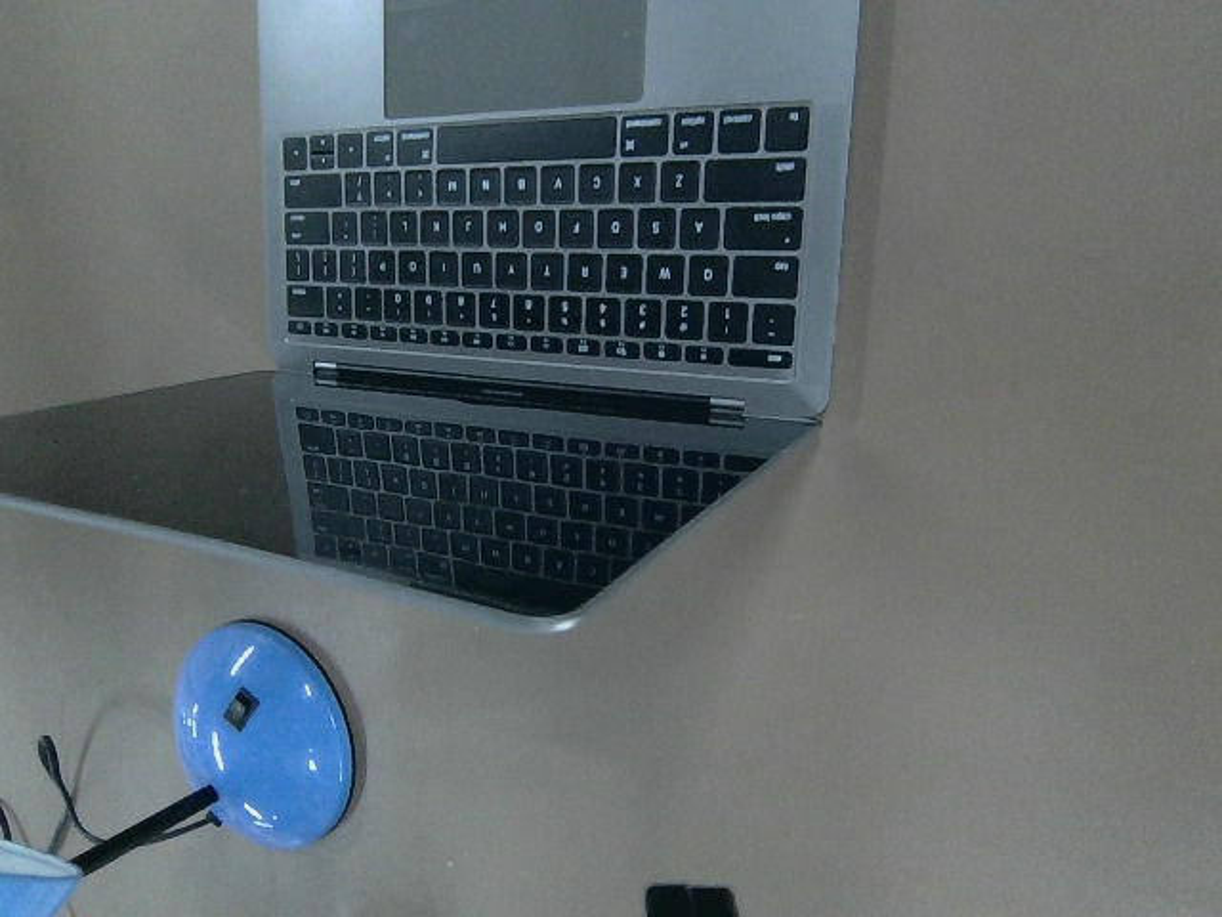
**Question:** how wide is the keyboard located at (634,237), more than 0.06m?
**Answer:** yes

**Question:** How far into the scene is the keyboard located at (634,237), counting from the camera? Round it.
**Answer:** It's roughly 37cm from the lens.

